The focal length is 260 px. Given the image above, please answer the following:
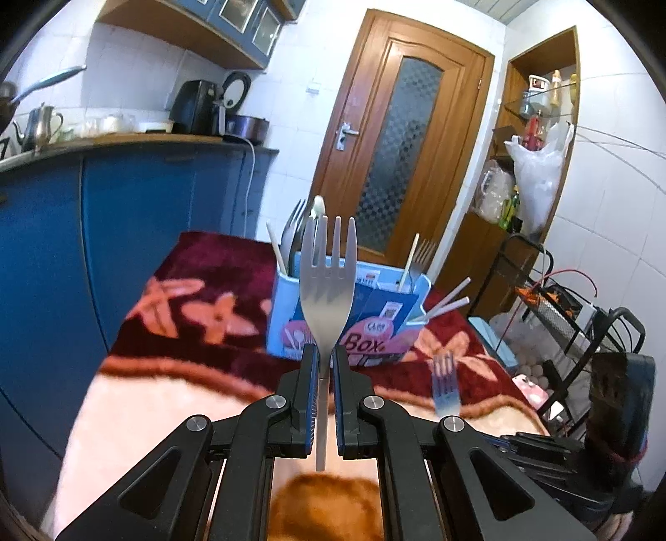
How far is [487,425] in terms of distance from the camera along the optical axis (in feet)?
0.81

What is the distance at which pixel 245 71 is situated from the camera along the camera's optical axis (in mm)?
1160

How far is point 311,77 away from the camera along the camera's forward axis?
1.17 meters

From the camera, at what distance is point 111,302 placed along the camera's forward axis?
0.54m

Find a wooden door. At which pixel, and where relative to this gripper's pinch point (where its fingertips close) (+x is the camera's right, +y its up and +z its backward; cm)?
(396, 146), offset (39.8, 83.9, -117.3)

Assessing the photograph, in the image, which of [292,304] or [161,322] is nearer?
[292,304]

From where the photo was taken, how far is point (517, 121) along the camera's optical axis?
95.4cm

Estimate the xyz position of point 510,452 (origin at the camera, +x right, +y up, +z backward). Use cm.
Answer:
(13.0, -11.9, -11.8)

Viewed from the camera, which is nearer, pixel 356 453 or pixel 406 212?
pixel 356 453

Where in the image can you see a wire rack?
(562, 312)

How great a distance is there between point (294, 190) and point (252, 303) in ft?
4.31

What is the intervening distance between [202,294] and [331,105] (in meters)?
1.42

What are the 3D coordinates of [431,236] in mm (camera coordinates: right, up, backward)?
(656, 303, -1507)

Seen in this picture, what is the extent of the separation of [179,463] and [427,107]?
66.17 inches

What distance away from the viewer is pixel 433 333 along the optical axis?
0.42 m

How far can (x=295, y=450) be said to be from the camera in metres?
0.07

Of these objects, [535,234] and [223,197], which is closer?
[535,234]

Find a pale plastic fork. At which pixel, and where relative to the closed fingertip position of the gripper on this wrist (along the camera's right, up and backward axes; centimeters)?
[326, 301], offset (0.0, 2.7, 1.1)

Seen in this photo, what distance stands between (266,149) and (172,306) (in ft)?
4.09

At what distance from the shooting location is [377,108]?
1.21 m
